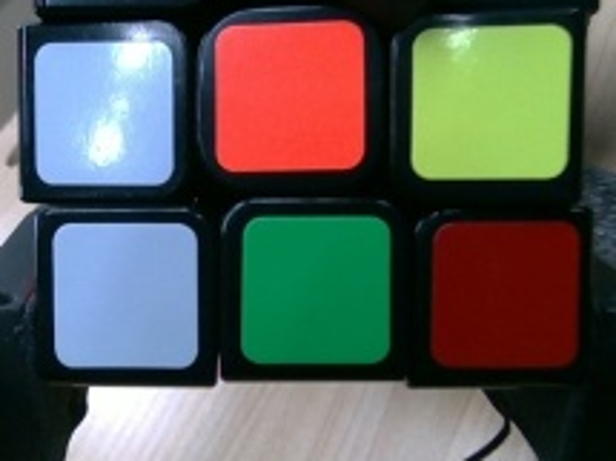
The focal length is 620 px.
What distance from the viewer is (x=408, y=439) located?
173mm

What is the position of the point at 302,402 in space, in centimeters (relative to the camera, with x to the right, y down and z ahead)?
(-0.2, 5.3, 19.5)

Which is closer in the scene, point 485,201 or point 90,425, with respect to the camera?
point 485,201

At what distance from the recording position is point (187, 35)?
6.7 cm

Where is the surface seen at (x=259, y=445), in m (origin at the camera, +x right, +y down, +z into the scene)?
(-0.016, 0.066, 0.192)

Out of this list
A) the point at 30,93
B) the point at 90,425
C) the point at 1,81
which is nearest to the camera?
the point at 30,93

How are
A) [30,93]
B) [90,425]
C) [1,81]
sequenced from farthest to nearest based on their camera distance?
[1,81]
[90,425]
[30,93]

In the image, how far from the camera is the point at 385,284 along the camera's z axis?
0.068 meters

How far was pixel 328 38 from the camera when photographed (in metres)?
0.064

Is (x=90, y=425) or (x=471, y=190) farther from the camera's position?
(x=90, y=425)

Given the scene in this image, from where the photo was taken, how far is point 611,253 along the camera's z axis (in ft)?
0.597

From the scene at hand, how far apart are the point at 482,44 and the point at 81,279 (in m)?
0.048

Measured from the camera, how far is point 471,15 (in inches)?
2.56

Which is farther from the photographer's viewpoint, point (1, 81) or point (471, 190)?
point (1, 81)

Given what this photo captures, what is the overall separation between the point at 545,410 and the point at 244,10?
62 mm

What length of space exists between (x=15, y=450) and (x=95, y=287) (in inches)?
1.01

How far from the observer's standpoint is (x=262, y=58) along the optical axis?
6.3 centimetres

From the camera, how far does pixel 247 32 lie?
0.063 meters

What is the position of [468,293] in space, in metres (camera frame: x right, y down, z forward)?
(0.017, 0.007, 0.069)

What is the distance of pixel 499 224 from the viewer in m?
0.069

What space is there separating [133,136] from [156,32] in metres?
0.011

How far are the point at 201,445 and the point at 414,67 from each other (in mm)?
167
